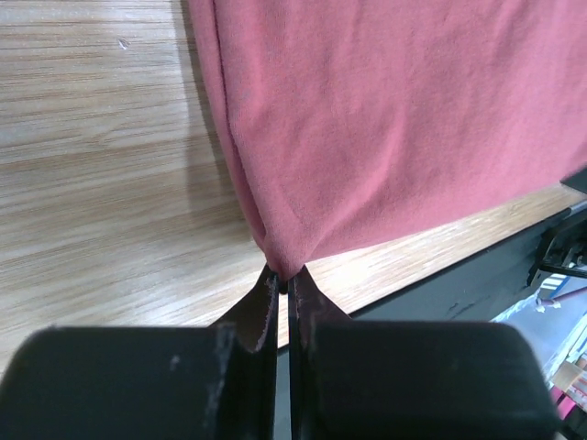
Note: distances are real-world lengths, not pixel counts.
est. distance pixel (82, 313) to pixel (216, 169) = 7.0 cm
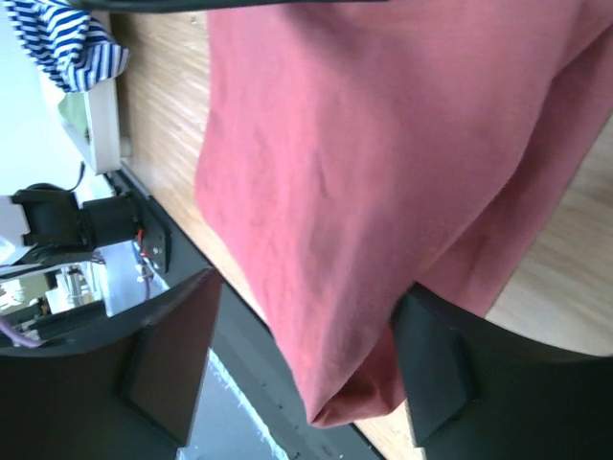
est. distance pixel (176, 373) to pixel (333, 371) = 7.1 cm
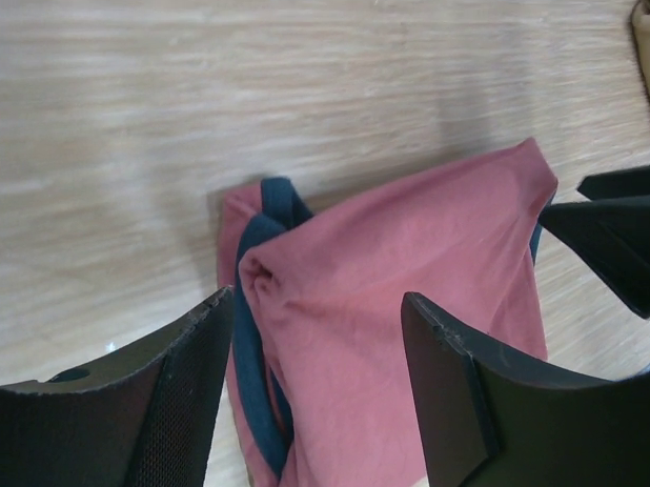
est. distance pixel (265, 306) to pixel (622, 440) = 16.4 cm
